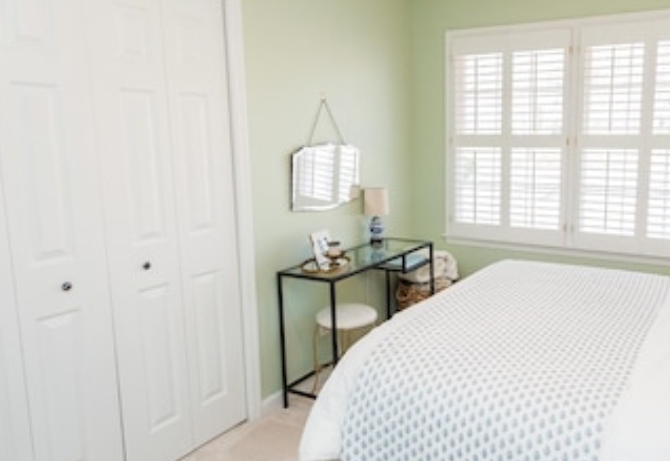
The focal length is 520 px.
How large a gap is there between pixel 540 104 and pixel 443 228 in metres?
1.15

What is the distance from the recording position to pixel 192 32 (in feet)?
8.10

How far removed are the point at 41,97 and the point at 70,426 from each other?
1.19 m

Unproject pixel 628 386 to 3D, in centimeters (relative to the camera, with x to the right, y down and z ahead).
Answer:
(81, 43, 130)

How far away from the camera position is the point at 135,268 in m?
2.40

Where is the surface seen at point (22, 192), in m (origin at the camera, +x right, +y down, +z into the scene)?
(-0.99, -0.14, 2.07)

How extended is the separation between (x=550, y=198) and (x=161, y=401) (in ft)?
7.99

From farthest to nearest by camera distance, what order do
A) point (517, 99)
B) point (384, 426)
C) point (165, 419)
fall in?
point (517, 99)
point (165, 419)
point (384, 426)

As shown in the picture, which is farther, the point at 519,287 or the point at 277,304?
the point at 277,304

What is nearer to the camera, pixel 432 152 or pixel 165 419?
pixel 165 419

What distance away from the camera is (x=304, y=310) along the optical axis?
3.14 m

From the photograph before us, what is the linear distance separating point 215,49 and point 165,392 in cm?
154

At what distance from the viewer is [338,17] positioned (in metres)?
3.11

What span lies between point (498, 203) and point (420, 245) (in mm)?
640

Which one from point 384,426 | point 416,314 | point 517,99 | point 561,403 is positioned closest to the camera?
point 561,403

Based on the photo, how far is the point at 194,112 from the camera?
2512 mm

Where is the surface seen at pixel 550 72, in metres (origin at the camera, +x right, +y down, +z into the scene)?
(1.40, -1.03, 3.10)

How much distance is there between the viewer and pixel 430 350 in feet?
5.47

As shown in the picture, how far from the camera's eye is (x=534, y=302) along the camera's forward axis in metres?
2.04

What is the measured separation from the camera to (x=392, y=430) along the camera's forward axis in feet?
5.13

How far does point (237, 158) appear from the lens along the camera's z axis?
2690mm

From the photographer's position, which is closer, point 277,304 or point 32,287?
point 32,287

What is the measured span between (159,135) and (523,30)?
2.26 m
